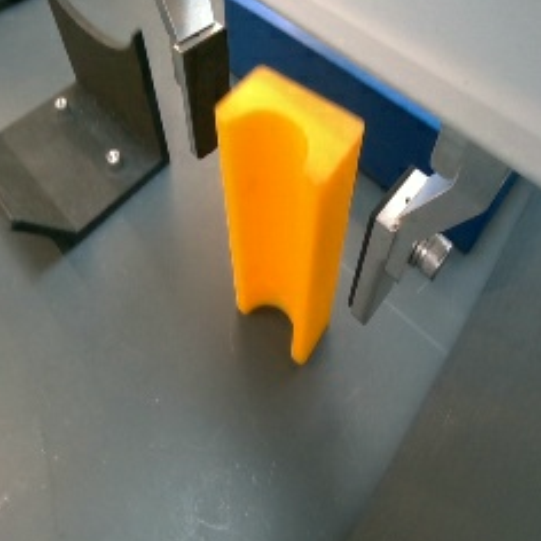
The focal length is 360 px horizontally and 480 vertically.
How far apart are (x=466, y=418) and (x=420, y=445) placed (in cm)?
2.1

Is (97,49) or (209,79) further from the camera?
(97,49)

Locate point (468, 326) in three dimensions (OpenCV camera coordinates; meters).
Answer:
(0.105, 0.022, 0.191)

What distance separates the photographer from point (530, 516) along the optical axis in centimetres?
11.4

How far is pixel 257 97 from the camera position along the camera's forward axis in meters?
0.132

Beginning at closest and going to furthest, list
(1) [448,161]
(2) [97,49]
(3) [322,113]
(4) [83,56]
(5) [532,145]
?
(5) [532,145] < (1) [448,161] < (3) [322,113] < (2) [97,49] < (4) [83,56]

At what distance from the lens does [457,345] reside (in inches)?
7.33

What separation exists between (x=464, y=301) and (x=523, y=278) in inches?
1.23

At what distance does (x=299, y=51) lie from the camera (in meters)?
0.252

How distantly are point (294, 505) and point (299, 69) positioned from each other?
21.3 cm

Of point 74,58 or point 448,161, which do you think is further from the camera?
point 74,58

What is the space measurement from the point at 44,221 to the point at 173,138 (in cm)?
10.6

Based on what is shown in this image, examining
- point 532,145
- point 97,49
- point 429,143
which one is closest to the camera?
point 532,145

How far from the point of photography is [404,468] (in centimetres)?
15.5

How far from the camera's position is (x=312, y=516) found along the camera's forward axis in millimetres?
160

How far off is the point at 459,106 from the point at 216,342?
0.155m

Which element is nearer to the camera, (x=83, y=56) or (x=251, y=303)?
(x=251, y=303)

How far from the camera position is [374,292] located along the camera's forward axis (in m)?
0.122

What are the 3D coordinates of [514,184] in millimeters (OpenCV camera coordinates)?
(172, -45, 254)

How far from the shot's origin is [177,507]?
0.530 ft

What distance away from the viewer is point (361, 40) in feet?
0.264

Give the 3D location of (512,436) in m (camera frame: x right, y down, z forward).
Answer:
(0.091, 0.047, 0.135)

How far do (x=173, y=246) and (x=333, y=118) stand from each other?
5.42 inches
